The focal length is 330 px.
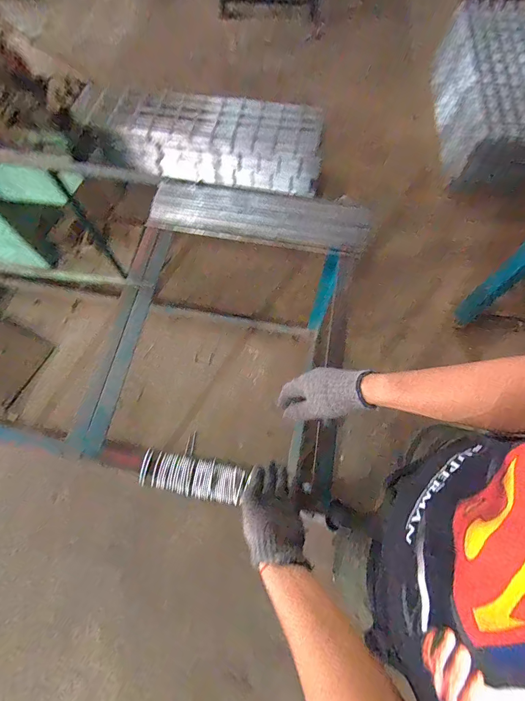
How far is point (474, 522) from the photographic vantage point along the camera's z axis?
0.28 meters

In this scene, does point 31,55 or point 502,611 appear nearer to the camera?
point 502,611

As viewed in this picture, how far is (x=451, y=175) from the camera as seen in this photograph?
227.3 cm

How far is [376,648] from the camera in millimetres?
447

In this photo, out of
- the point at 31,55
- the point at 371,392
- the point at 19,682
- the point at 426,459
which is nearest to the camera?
the point at 371,392

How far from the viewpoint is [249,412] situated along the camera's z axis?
5.273ft

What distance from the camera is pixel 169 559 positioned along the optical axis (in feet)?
4.27

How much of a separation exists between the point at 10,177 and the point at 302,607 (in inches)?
69.28

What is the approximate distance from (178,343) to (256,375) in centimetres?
40.8

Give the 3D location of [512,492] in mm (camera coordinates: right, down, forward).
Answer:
(196, 112, 259)

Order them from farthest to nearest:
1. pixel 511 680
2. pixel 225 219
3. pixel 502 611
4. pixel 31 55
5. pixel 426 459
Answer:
pixel 31 55 → pixel 225 219 → pixel 426 459 → pixel 502 611 → pixel 511 680

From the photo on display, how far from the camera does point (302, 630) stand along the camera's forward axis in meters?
0.38

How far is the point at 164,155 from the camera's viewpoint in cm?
177.3

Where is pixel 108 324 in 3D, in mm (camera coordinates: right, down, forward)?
(-800, -132, 1707)

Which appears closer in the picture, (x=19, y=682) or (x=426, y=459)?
(x=426, y=459)

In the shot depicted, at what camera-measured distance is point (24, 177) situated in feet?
4.51

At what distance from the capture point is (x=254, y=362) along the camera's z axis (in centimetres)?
161.1

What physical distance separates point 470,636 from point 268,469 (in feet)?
1.31

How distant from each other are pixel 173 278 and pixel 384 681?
161.5 centimetres

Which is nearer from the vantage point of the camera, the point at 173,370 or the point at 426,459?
the point at 426,459

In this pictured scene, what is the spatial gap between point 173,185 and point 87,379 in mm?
1153

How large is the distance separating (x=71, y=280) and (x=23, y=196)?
42.8cm

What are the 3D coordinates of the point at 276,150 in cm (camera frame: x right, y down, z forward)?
(7.0, -101.5, 167.2)
